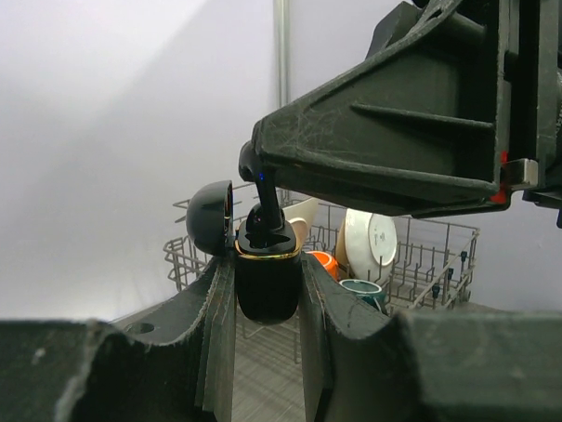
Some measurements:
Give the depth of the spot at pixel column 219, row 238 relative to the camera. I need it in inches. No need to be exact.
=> Approx. 5 inches.
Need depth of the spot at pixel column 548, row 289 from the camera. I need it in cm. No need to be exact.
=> Approx. 73 centimeters.
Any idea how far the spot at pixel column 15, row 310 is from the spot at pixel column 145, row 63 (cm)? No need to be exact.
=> Approx. 53 centimeters.
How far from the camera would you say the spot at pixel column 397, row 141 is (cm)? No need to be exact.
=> Approx. 12 centimeters.
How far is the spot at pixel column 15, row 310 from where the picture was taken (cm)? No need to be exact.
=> Approx. 64 centimeters.
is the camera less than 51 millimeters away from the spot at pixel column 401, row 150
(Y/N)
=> N.
